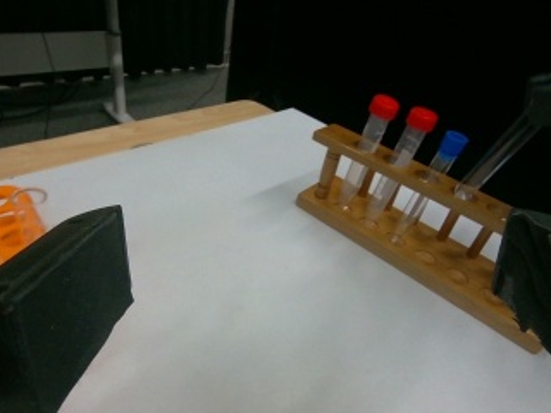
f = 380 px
Looking at this photo, what's the depth of the spot at pixel (293,327) in centimetres?
26.9

In terms of distance to the camera, which is greater: the spot at pixel (317,224) or the spot at pixel (54,28)?
spot at pixel (54,28)

Estimate how far from the lens the rack @ (417,250) is. Give it in centimetres.
34.2

How far is the spot at pixel (228,181) from where the picture was taken in centimetres?
40.6

Which object, the spot at pixel (236,61) or the spot at pixel (33,236), has more distance to the camera?
spot at pixel (236,61)

